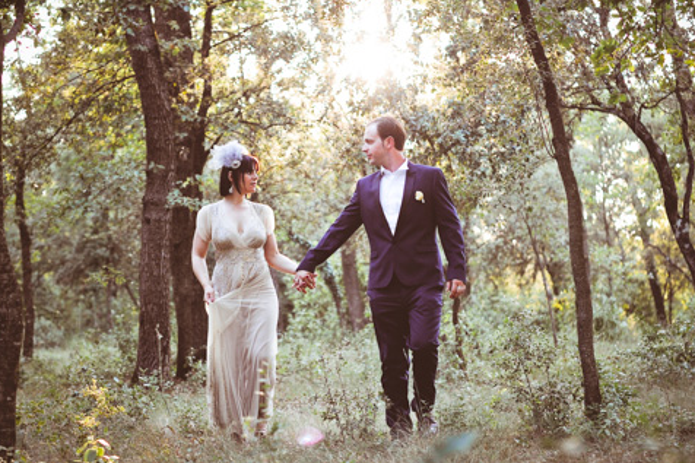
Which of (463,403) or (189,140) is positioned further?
(189,140)

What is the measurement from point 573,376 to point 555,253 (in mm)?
15957

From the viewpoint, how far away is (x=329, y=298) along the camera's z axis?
33379 millimetres

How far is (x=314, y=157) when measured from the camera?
20088 mm

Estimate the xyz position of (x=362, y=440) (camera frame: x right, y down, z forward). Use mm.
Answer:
(131, 1795, 5601)

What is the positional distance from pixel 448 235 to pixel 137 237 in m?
18.4

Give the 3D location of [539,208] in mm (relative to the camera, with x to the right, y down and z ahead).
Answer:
(5773, -698, 19872)

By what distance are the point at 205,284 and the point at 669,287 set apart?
71.3 ft

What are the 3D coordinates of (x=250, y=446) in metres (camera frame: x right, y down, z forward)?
(-0.82, 1.82, 5.50)

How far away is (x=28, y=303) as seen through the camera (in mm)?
18255

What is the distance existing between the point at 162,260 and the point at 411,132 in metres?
4.70

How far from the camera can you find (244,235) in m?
6.63

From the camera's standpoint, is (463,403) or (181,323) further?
(181,323)

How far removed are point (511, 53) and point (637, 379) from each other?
17.4 feet

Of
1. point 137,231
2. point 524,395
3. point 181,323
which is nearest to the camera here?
point 524,395

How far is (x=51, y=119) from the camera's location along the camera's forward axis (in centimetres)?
1362

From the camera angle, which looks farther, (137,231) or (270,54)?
(137,231)

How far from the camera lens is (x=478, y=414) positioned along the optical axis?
662 centimetres

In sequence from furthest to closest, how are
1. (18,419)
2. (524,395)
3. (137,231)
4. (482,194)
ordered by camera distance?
(137,231) > (482,194) > (524,395) > (18,419)

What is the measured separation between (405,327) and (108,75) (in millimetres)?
9793

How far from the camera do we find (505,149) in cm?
1086

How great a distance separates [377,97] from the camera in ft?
39.7

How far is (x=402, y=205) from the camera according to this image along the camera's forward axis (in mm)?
5895
